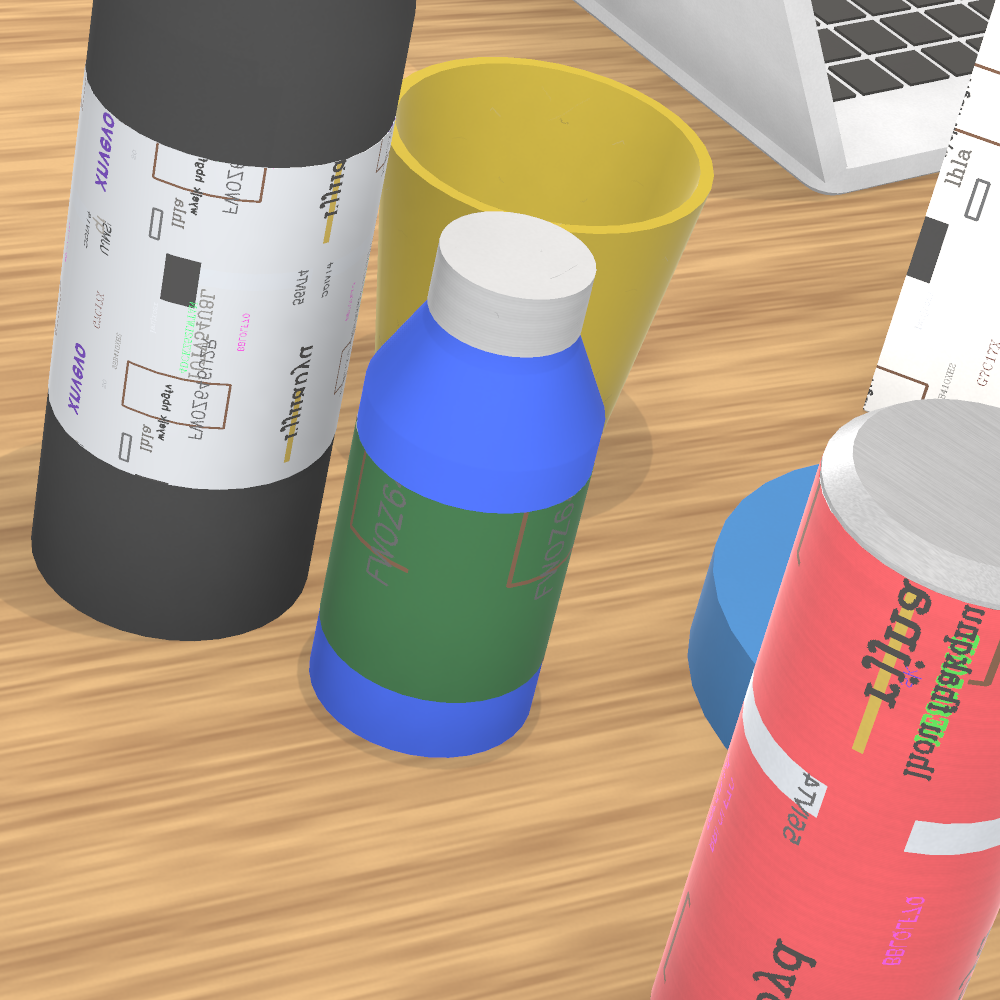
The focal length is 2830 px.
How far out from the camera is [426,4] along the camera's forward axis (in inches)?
33.06

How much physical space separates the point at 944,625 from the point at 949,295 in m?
0.260

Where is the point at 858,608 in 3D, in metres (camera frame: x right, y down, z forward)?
(0.056, 0.017, 0.442)

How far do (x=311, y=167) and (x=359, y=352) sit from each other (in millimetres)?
163

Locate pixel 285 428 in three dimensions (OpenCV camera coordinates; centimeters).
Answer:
(-4.3, -1.4, 56.4)

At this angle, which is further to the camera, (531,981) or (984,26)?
(984,26)

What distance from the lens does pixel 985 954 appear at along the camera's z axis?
22.04 inches

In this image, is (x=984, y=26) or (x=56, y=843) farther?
(x=984, y=26)

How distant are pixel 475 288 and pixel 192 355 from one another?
6.1 centimetres

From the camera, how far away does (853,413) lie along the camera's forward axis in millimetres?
707

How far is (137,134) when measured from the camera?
20.61 inches

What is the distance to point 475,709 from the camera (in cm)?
57.0

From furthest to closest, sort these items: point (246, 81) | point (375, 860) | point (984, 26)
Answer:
1. point (984, 26)
2. point (375, 860)
3. point (246, 81)

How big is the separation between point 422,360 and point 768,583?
109mm

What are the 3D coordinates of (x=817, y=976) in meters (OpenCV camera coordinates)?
(0.054, 0.081, 0.481)

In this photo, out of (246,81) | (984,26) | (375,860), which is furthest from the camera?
(984,26)

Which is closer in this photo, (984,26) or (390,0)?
(390,0)

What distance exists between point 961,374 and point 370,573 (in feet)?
0.656

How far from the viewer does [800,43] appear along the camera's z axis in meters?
0.742

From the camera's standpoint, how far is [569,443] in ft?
1.764

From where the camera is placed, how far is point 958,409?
465mm

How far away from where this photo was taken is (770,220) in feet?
2.546

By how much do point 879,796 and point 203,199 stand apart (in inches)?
6.70
